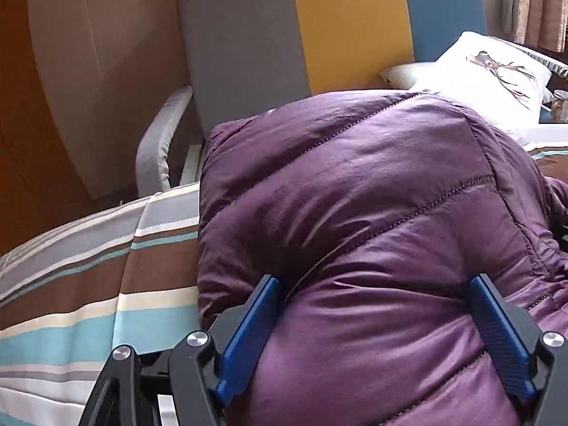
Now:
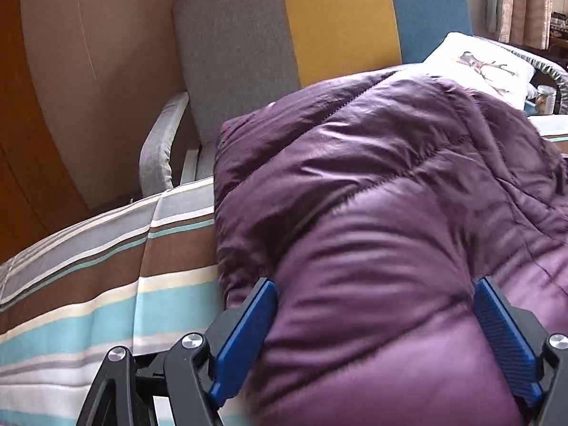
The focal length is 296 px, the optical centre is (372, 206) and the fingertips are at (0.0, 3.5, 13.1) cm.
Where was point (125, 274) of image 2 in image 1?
[107, 287]
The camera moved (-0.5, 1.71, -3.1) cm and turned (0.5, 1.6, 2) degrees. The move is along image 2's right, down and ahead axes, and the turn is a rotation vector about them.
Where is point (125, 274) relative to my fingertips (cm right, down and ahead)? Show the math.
Same point in image 1: (107, 287)
Lens distortion: too large to triangulate
Depth ≈ 19.8 cm
Right of the camera ≈ -23.0 cm
Down from the camera ≈ 6.4 cm
From the fingertips = (right, down, depth) - fingertips = (-23.0, 6.4, 19.8) - (0.0, 3.5, 13.1) = (-23.0, 2.9, 6.7) cm
Between the fingers? no
